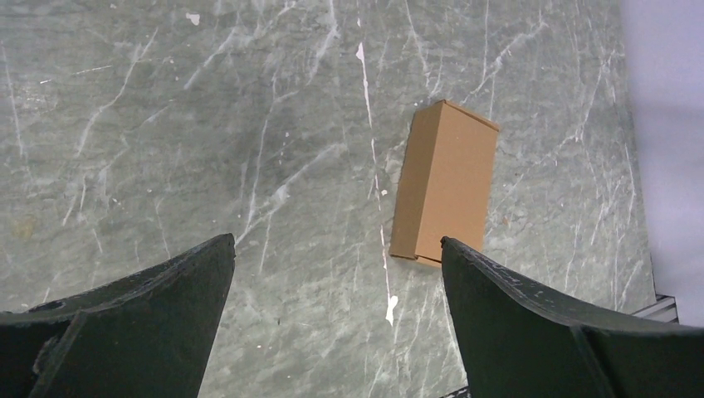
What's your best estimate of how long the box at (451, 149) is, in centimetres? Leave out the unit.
18.3
